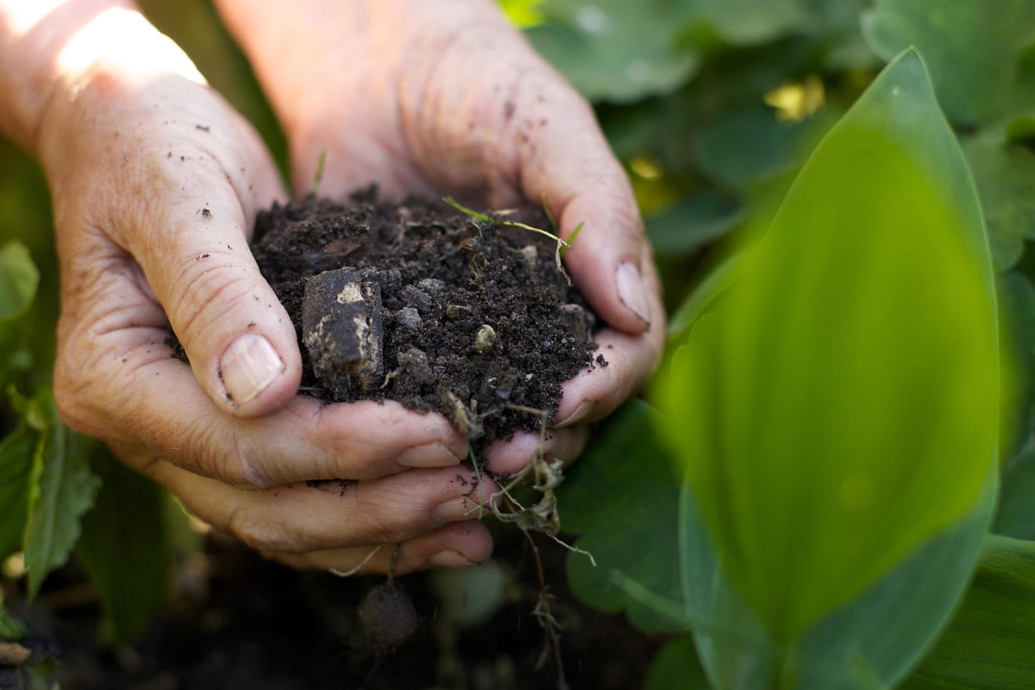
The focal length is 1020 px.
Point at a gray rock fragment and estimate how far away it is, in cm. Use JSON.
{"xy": [344, 328], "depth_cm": 26.6}
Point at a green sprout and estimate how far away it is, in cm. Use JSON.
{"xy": [524, 227], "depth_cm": 29.9}
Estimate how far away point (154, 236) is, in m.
0.287
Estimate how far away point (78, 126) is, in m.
0.327
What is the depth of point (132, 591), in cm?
38.0
